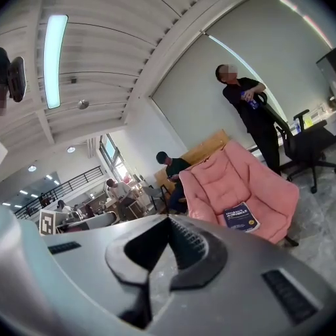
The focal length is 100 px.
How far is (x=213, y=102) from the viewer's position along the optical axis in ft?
4.376

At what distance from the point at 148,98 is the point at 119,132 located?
69.70 inches

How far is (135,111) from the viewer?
2.210m

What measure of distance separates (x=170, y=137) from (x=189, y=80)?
3.682 ft

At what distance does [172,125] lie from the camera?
200.5 cm

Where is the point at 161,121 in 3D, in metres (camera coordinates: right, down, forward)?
(-0.127, -0.936, 1.878)

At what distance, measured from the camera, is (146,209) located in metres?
2.594

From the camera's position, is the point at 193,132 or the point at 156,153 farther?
the point at 156,153

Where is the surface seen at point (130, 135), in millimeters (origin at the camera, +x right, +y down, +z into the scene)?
(-1124, -984, 2743)

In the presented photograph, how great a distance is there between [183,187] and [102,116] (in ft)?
8.290

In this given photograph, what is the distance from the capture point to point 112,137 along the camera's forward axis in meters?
3.602

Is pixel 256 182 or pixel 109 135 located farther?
pixel 109 135

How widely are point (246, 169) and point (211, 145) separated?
881 mm

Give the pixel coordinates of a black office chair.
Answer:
[306,148]

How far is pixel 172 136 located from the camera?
190.3 centimetres

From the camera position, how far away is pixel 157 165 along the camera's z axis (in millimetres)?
2567

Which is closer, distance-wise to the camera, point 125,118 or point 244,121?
point 244,121

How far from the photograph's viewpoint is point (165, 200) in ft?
7.168
